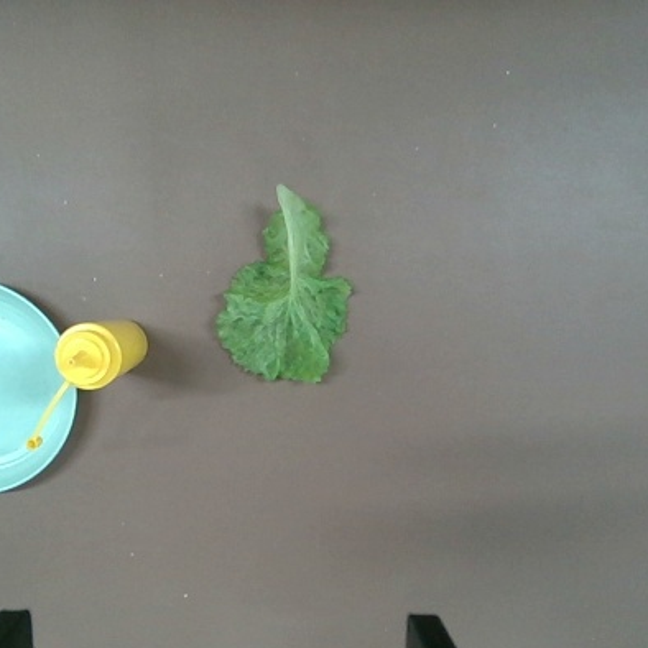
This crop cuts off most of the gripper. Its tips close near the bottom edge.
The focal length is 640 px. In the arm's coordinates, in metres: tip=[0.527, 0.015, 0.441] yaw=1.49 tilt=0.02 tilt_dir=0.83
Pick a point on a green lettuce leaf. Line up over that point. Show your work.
Green lettuce leaf: at (280, 324)
Going straight down, the gripper lands at: (245, 402)
Offset right in the picture ≈ 0.033 m
Offset up in the picture ≈ 0.072 m
Picture right, in the arm's axes = (cos(yaw), sin(yaw)) = (cos(1.49), sin(1.49)) = (0.081, 0.997)
Picture up, in the arm's axes = (-sin(yaw), cos(yaw)) = (-0.997, 0.081)
Move = offset right · picture right + offset up · picture up = 0.033 · (0.081, 0.997) + 0.072 · (-0.997, 0.081) = (-0.069, 0.039) m
New position = tip + move = (0.527, 0.015) + (-0.069, 0.039) = (0.458, 0.054) m
Distance to move = √((-0.069)² + 0.039²) = 0.079 m
Lined up already (within 0.02 m)? 0.079 ≥ 0.02, so no
